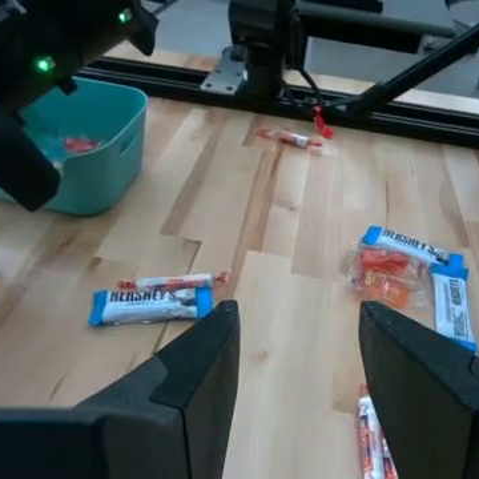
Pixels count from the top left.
Q: how far are the fingertips from the teal bin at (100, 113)? A rough figure will do. around 445mm
